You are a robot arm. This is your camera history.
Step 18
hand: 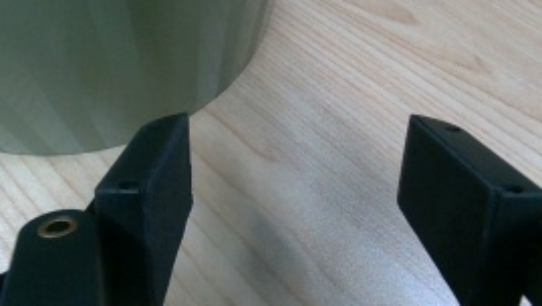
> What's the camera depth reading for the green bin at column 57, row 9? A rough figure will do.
~4 inches
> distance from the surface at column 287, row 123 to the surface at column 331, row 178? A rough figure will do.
~1 inch
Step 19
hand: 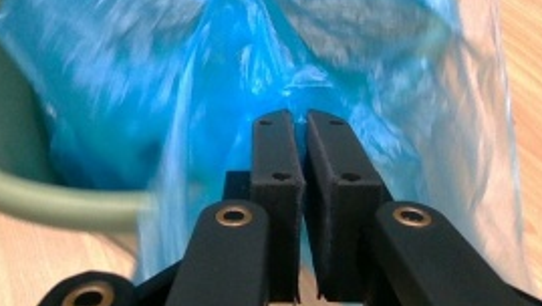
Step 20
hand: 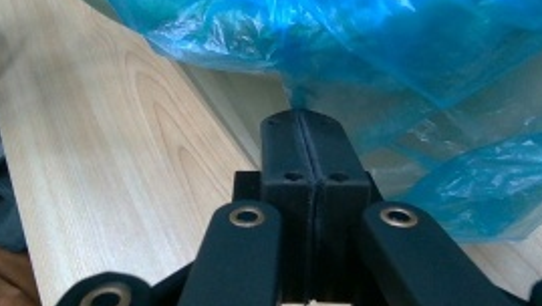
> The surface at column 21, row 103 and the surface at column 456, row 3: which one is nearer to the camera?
the surface at column 456, row 3
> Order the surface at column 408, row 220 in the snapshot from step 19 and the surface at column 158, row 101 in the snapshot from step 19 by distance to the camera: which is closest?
the surface at column 408, row 220 in the snapshot from step 19
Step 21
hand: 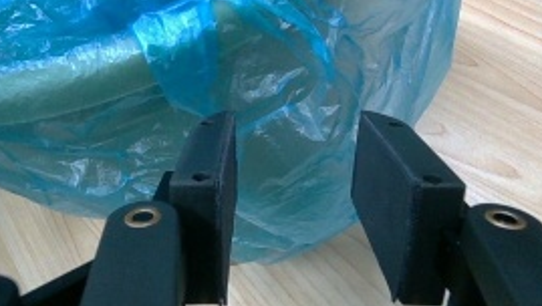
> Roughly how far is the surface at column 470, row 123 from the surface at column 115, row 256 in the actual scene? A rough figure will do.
~11 inches
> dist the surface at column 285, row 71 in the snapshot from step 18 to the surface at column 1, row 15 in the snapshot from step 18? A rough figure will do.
~4 inches
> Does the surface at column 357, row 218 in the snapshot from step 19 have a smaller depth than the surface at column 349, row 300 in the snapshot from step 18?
yes
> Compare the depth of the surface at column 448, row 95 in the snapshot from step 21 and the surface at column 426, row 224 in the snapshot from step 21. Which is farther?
the surface at column 448, row 95 in the snapshot from step 21
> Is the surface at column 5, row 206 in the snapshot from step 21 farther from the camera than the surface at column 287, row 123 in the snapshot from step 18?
yes
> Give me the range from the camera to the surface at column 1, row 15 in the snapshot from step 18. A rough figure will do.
~3 inches
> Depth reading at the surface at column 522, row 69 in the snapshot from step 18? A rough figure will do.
~7 inches
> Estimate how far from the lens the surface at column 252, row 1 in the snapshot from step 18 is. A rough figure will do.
~5 inches
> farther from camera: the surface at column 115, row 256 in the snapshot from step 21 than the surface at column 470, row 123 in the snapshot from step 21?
no
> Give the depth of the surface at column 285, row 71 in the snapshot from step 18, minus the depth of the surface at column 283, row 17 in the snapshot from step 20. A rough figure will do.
3 inches
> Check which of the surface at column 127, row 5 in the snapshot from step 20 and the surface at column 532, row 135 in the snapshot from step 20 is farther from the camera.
the surface at column 532, row 135 in the snapshot from step 20
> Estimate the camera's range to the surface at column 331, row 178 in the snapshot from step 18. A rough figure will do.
~6 inches
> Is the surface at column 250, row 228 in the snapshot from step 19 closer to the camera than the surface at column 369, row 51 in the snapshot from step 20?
yes
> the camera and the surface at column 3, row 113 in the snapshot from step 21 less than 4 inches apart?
no
